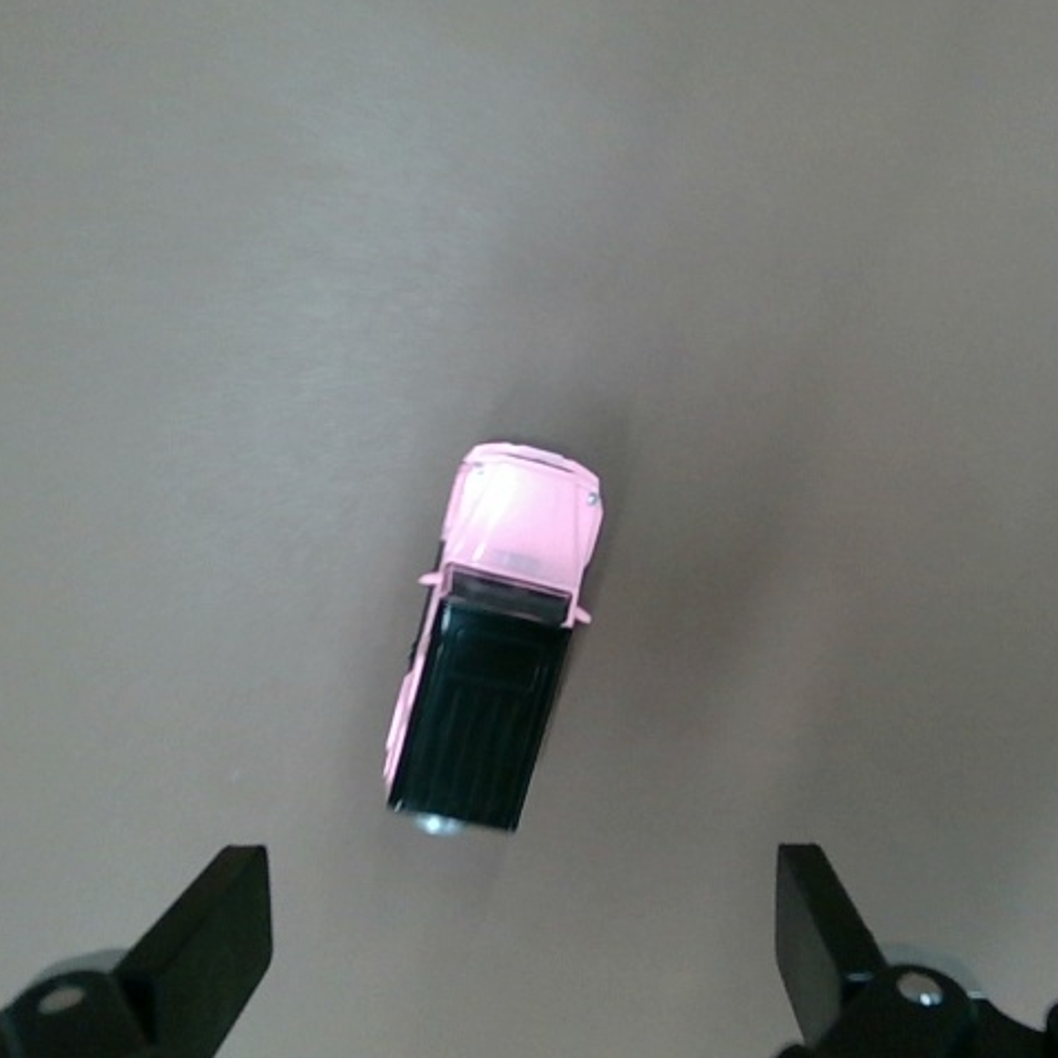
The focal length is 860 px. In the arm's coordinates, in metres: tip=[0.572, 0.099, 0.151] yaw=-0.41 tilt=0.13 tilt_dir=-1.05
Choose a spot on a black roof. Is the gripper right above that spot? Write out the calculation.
Black roof: pixel (491, 637)
Spot straight below the gripper: (509, 676)
Gap right in the picture: about -0.006 m
Gap up in the picture: about 0.013 m
Picture right, in the arm's axes = (cos(yaw), sin(yaw)) = (cos(-0.41), sin(-0.41)) = (0.917, -0.399)
Picture up, in the arm's axes = (-sin(yaw), cos(yaw)) = (0.399, 0.917)
Move = gap right * picture right + gap up * picture up = -0.006 * (0.917, -0.399) + 0.013 * (0.399, 0.917) = (0.000, 0.014) m
Target = tip + move = (0.572, 0.099) + (0.000, 0.014) = (0.572, 0.113) m
Distance to move = sqrt(0.000^2 + 0.014^2) = 0.014 m
Lined up (within 0.02 m)? 0.014 < 0.02, so yes
